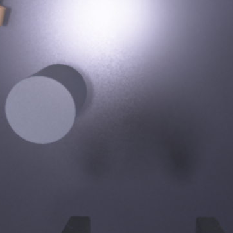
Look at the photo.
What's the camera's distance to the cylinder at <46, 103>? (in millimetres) It's 147 mm away.
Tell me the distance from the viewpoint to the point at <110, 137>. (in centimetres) Around 19.4 cm.
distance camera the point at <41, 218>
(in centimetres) The depth is 20.6 cm.
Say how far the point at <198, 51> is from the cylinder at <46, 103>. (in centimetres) roughly 8.1 cm
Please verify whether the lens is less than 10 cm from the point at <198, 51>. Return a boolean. false
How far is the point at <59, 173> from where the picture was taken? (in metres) Approximately 0.199 m.
